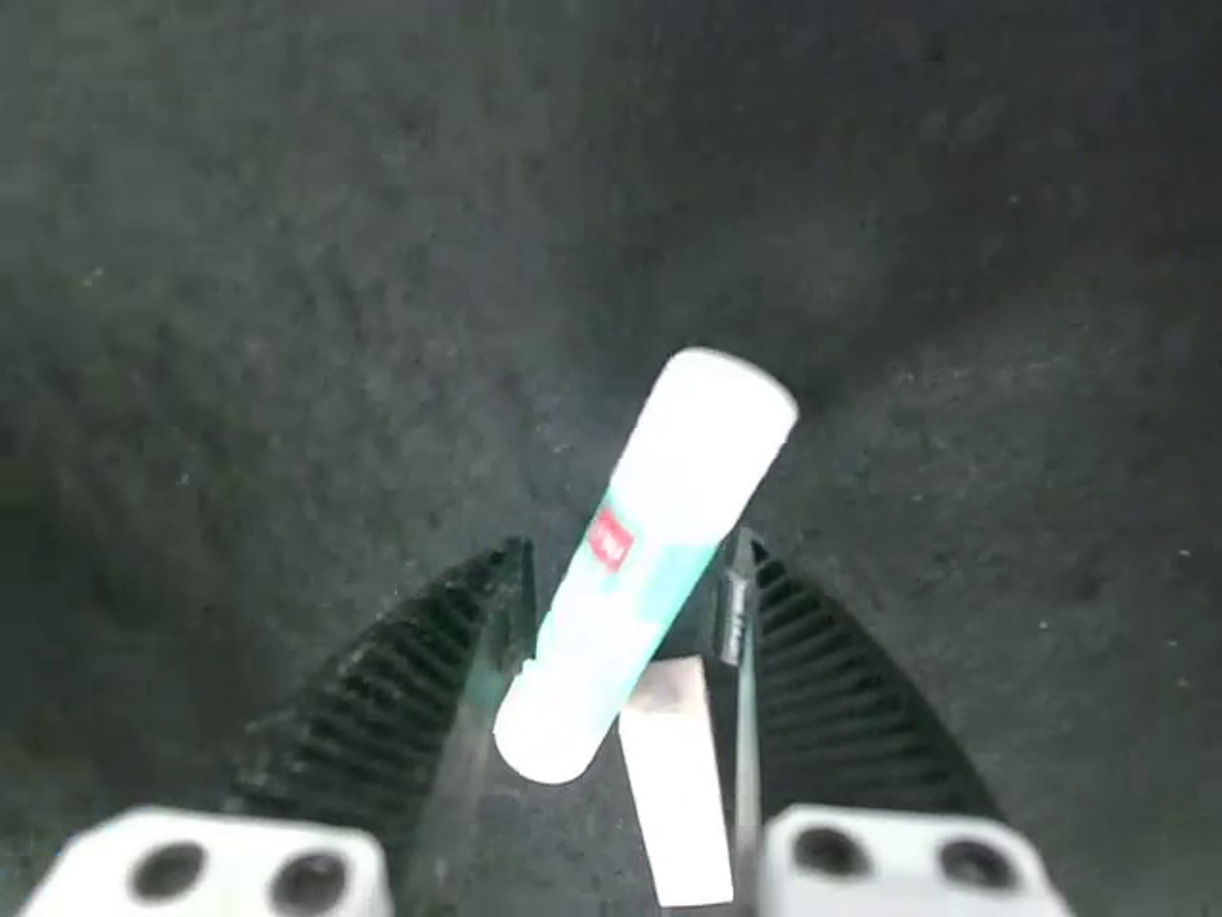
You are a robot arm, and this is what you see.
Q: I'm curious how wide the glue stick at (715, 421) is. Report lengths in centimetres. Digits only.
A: 1.9
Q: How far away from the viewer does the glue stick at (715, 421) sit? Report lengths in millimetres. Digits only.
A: 121
